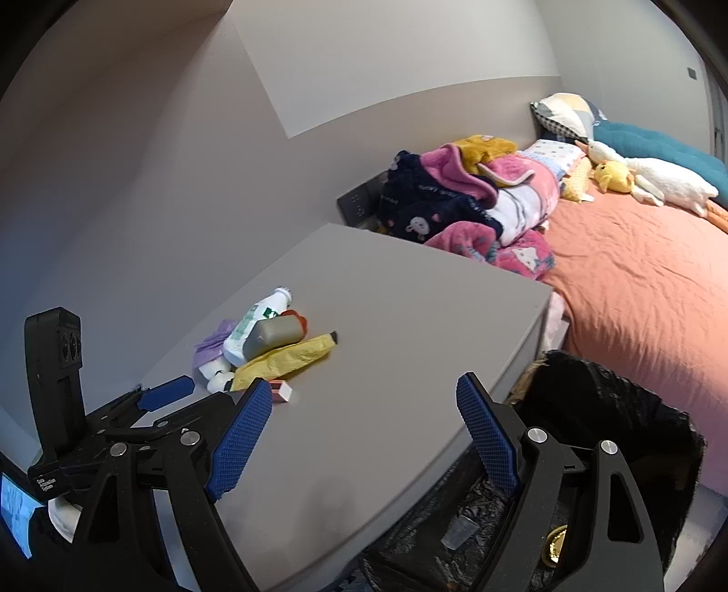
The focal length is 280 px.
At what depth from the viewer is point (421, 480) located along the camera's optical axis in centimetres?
21.5

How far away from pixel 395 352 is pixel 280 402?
14.6cm

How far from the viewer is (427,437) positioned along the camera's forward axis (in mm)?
222

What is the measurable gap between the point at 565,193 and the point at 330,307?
1.054 meters

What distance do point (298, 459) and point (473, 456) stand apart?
204 mm

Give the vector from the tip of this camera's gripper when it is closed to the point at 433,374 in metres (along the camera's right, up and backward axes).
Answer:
(0.067, -0.030, -0.138)

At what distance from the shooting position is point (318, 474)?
0.748 feet

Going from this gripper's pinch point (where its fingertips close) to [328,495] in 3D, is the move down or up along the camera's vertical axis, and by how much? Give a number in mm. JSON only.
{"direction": "down", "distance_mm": 133}

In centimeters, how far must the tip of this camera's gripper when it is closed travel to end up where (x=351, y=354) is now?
19.5

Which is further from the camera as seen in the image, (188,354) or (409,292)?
(188,354)

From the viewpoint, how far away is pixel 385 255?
44.6 cm

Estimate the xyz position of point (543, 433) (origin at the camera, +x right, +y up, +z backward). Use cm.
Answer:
(5.8, -4.1, -7.0)

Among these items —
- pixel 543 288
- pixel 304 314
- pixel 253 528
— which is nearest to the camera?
pixel 253 528

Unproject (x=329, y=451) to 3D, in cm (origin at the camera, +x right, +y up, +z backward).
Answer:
(-3.4, -13.9, -24.2)

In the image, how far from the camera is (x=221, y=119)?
388mm

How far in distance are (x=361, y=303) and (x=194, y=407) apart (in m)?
0.276

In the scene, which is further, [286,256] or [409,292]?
[286,256]

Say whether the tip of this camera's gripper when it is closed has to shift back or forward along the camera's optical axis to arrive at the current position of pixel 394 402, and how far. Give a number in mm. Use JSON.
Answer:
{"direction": "forward", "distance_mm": 131}

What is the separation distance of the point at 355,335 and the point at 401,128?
61.7 cm

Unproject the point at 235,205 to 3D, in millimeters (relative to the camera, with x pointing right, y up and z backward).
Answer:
(-256, 199, -482)

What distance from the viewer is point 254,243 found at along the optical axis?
539 millimetres

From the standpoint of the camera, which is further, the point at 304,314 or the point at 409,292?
the point at 304,314

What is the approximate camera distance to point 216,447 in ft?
0.225

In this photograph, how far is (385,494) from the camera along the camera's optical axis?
19.6cm

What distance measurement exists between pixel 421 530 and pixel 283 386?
0.243 metres

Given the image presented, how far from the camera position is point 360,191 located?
64.4cm

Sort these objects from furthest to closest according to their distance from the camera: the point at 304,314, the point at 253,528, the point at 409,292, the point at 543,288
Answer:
1. the point at 304,314
2. the point at 409,292
3. the point at 543,288
4. the point at 253,528
